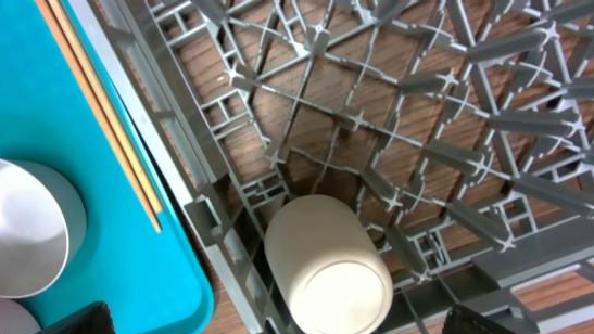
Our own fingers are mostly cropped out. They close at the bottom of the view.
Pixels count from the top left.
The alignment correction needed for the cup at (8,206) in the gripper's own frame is 25 cm to the left and 7 cm down.
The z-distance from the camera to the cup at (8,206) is 32 cm.
